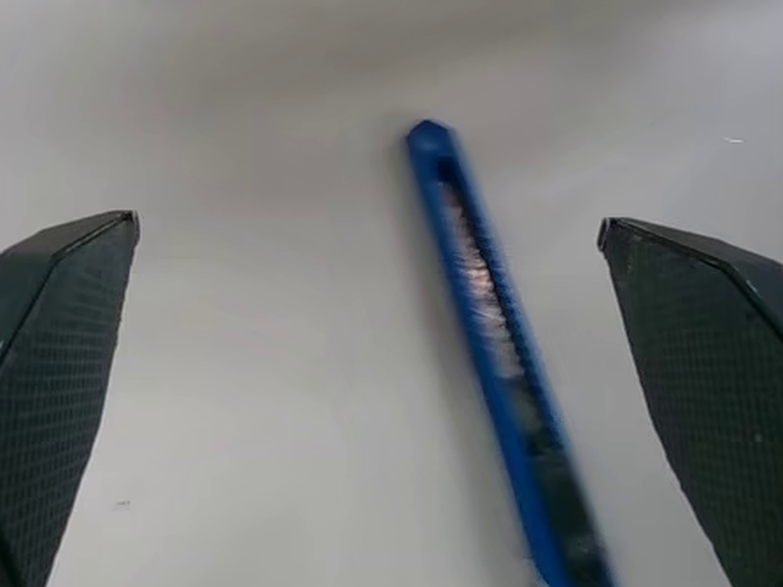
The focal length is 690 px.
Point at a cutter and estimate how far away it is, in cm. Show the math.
Position in the image: (493, 330)
Endpoints: (477, 381), (538, 360)
Size in pixels = √((538 − 477)² + (381 − 360)²) = 65 px
True size ≈ 1.4 cm
Distance from the camera = focal length × true size / size in pixels = 690 × 1.4 / 65 = 14.9 cm
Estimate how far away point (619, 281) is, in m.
0.095
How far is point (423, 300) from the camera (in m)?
0.149
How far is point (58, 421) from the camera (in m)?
0.073
